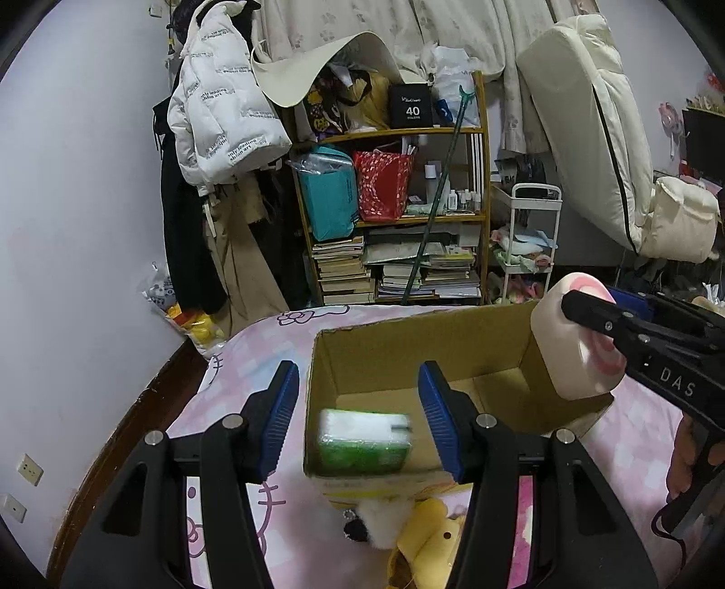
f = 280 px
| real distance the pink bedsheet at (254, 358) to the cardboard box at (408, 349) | 0.273 m |
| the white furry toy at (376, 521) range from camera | 0.162 m |
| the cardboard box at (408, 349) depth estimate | 0.286 m |
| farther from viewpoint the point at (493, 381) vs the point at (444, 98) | The point at (444, 98) |
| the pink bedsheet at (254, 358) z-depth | 0.433 m |
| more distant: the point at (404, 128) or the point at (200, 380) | The point at (200, 380) |
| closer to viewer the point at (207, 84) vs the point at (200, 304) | The point at (207, 84) |
